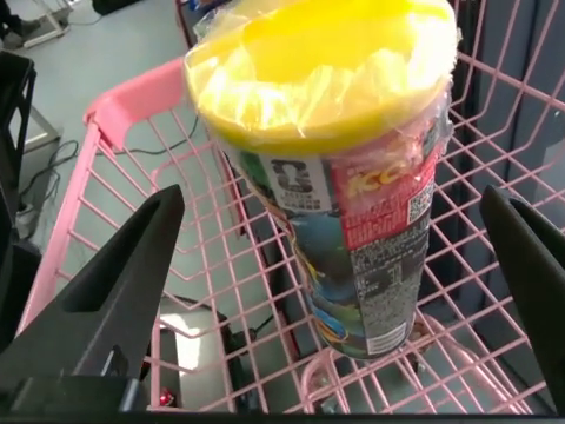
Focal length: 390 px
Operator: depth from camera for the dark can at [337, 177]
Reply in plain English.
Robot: Close to 9.9cm.
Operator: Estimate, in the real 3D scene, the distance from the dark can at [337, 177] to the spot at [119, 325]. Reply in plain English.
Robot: It's about 6.0cm.
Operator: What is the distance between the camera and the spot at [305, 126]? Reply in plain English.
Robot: About 8.5cm from the camera.
